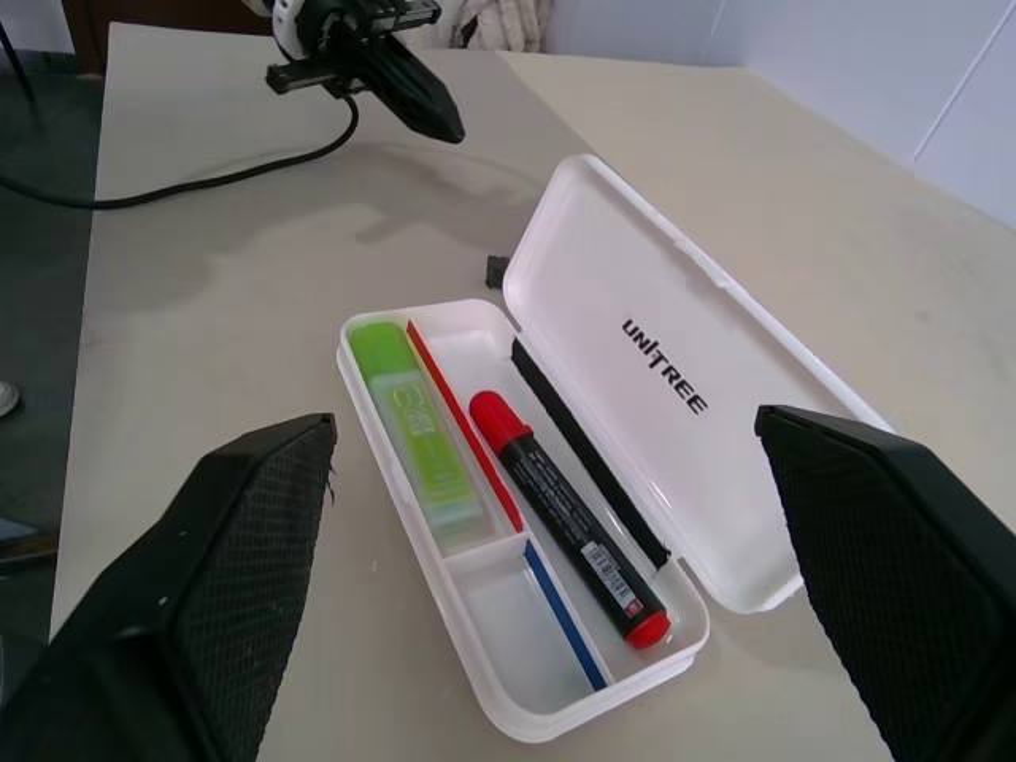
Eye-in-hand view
Q: What's the z-distance of the green highlighter at (389, 369) from the camera (centimeters)?
A: around 29.0 cm
Q: What's the z-distance of the red marker at (637, 611) from the camera (centimeters)?
A: around 22.8 cm
Q: From the image, estimate how long the red marker at (637, 611) really is. Answer in centimeters.
A: around 12.7 cm
Q: How far should the jaws open to grab the green highlighter at (389, 369) (centimeters)?
A: around 2.3 cm
